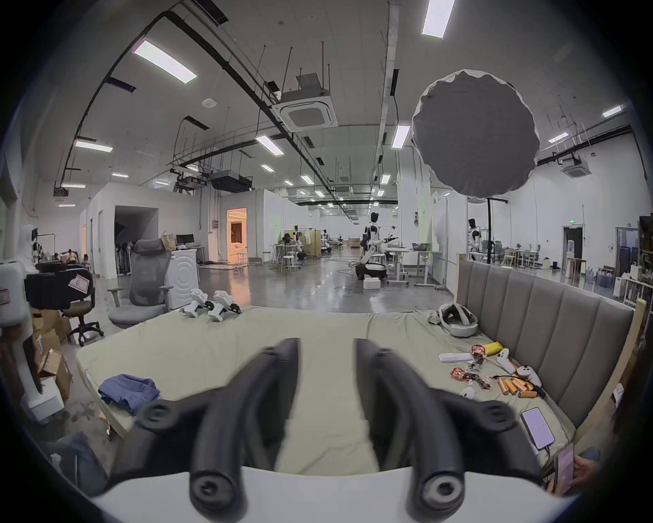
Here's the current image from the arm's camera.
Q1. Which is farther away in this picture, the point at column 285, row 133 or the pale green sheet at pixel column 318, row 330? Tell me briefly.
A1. The point at column 285, row 133 sits farther back.

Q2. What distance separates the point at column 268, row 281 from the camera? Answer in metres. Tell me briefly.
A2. The depth is 4.44 m.

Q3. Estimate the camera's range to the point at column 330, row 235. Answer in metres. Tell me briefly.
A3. I'd say 7.66 m.

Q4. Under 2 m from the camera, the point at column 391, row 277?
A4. no

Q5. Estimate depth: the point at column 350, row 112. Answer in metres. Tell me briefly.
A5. About 5.08 m.

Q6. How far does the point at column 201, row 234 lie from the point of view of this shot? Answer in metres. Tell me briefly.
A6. I'd estimate 6.81 m.

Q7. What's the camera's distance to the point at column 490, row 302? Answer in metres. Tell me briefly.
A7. Roughly 0.71 m from the viewpoint.

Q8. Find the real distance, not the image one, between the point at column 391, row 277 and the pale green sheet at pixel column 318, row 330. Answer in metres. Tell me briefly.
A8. I get 3.66 m.

